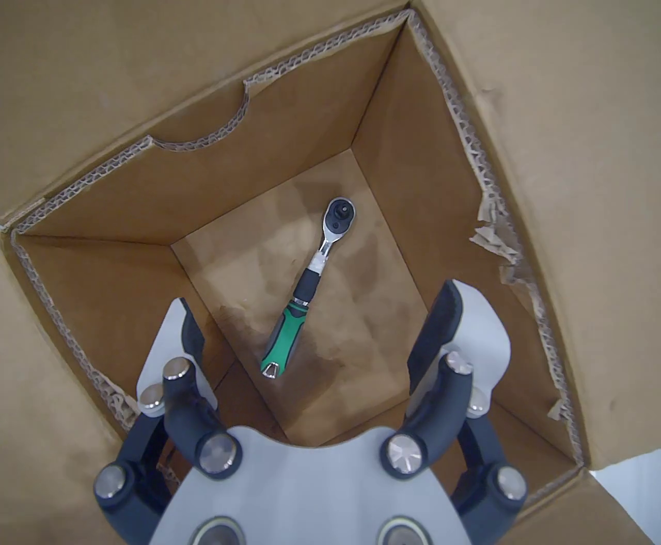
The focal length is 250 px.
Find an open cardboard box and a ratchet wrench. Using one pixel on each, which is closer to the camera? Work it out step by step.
Open cardboard box: pixel (310, 118), depth ~ 16.2 cm
Ratchet wrench: pixel (307, 290), depth ~ 25.4 cm
Comparison: 16.2 < 25.4
Closer to the camera: open cardboard box
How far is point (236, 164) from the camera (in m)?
0.173
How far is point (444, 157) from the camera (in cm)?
13.9
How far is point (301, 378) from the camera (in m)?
0.281
